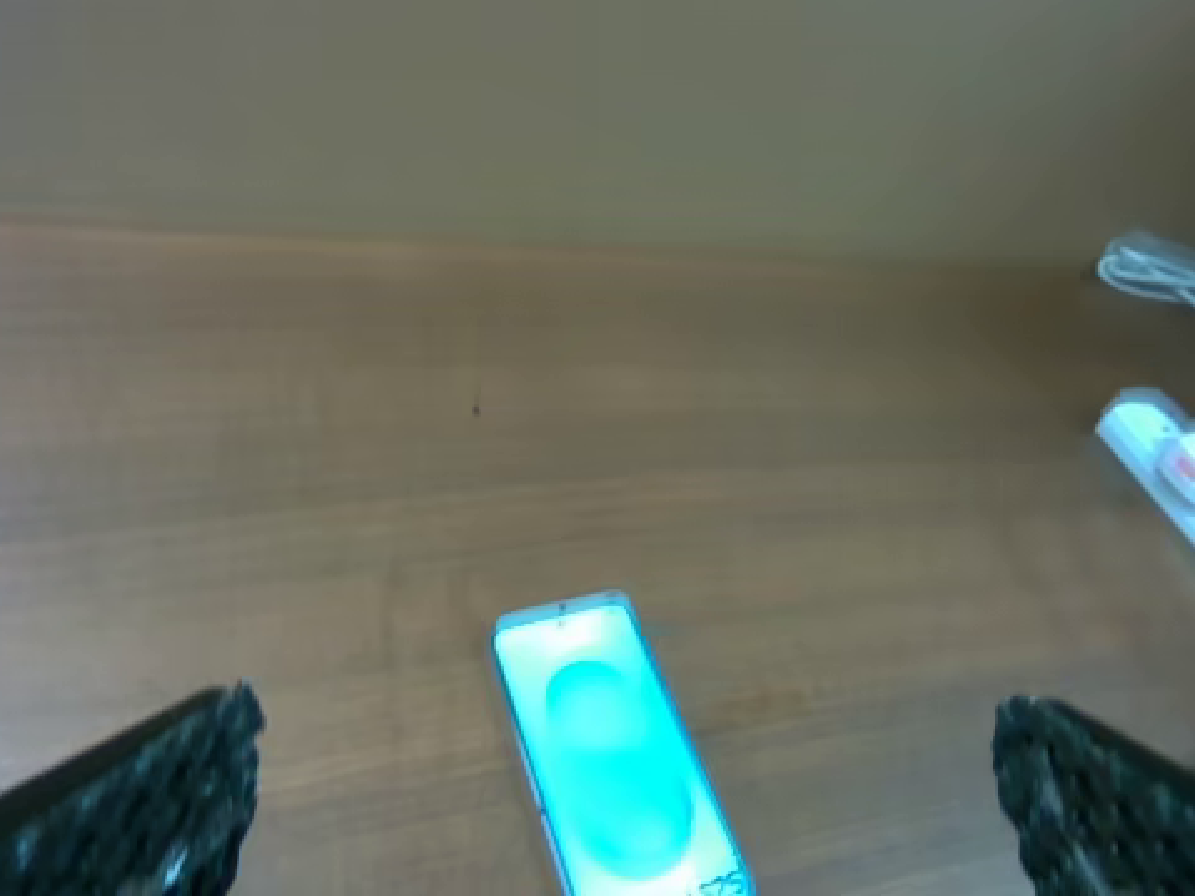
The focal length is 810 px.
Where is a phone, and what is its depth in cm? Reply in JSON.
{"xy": [632, 817], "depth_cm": 32.5}
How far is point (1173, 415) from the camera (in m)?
0.667
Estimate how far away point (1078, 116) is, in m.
0.671
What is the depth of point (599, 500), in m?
0.448
